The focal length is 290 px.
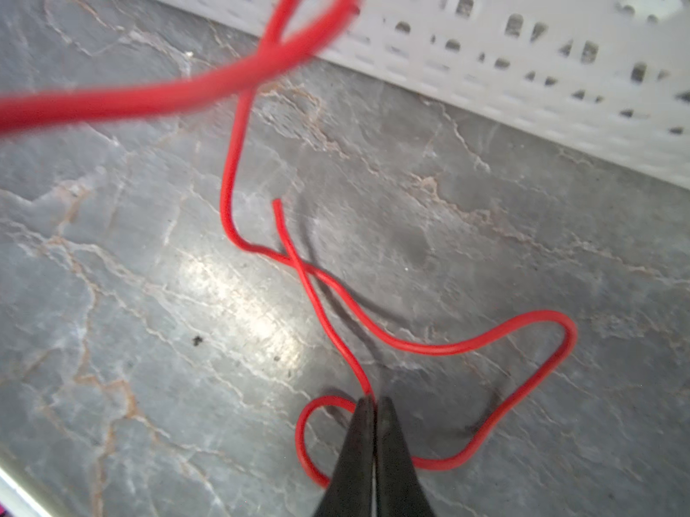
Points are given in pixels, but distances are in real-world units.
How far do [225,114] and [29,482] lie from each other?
146 millimetres

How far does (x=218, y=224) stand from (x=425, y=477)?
0.117 m

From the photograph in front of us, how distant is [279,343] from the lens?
0.111 metres

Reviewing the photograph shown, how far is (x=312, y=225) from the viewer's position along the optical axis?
11.0cm

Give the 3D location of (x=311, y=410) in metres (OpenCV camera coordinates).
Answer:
(-0.012, 0.052, 0.110)

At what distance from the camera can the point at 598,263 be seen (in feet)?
0.328

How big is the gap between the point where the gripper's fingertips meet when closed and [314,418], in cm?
2.5

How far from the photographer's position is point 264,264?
0.111 m

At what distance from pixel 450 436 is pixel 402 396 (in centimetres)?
2.3

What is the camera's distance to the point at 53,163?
0.118 m

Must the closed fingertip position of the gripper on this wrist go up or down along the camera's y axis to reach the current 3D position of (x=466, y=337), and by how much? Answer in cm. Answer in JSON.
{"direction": "up", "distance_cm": 2.0}

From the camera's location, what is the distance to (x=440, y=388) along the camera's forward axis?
0.106 meters

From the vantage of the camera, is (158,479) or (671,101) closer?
(671,101)

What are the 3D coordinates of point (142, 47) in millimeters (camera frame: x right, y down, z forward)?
(-76, -75, 115)

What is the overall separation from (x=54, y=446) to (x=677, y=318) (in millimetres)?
236

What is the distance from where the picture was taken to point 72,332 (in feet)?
0.388

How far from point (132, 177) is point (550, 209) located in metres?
0.157

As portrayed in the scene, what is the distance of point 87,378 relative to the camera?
0.118m

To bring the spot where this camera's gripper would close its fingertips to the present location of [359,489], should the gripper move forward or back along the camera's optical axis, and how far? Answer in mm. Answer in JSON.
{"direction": "back", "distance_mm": 35}

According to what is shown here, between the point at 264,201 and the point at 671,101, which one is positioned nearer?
the point at 671,101

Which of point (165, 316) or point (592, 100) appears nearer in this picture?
point (592, 100)

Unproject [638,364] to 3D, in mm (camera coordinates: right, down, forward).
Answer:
(110, 37, 99)

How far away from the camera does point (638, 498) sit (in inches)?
3.94

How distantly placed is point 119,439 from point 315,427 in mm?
72

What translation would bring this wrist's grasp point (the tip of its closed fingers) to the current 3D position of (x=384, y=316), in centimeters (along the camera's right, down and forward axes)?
(0.7, -2.7, 1.2)
